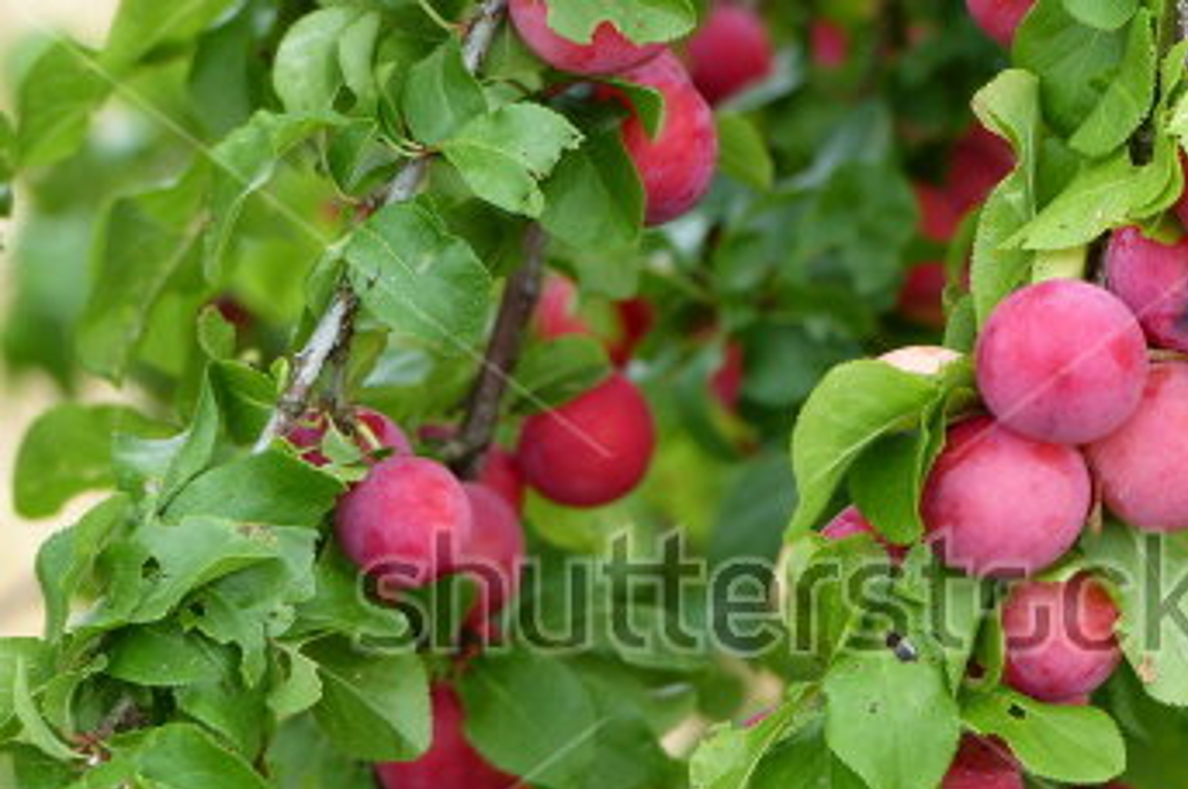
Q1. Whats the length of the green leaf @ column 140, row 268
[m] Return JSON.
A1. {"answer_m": 0.048}

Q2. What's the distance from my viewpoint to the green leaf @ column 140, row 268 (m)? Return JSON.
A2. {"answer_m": 0.689}

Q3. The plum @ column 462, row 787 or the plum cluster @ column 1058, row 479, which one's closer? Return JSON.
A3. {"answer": "plum cluster"}

